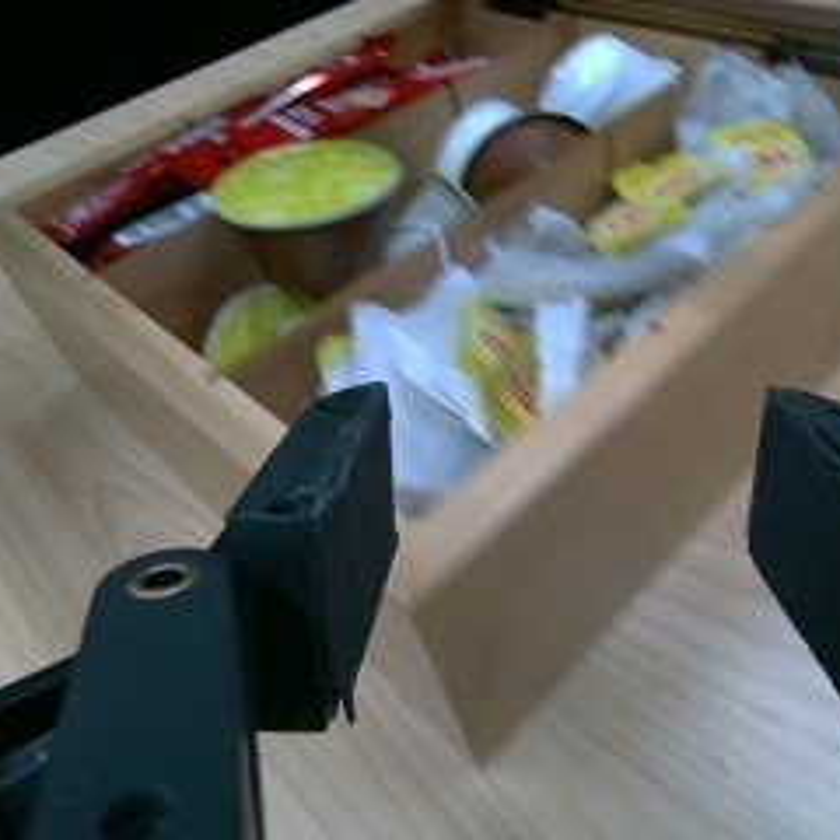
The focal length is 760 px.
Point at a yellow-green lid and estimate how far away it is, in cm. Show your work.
Pixel: (309, 183)
Edges: (216, 201), (402, 164)
Size in the image = sqrt((402 - 216)^2 + (201 - 164)^2) = 190 px
Real size ≈ 5.2 cm
Distance from the camera = focal length * real size / size in the image = 760 * 5.2 / 190 = 20.8 cm
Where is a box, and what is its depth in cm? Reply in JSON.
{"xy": [533, 551], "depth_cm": 14.6}
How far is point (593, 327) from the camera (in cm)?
17.7
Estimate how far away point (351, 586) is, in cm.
8.1
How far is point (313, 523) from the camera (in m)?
0.070
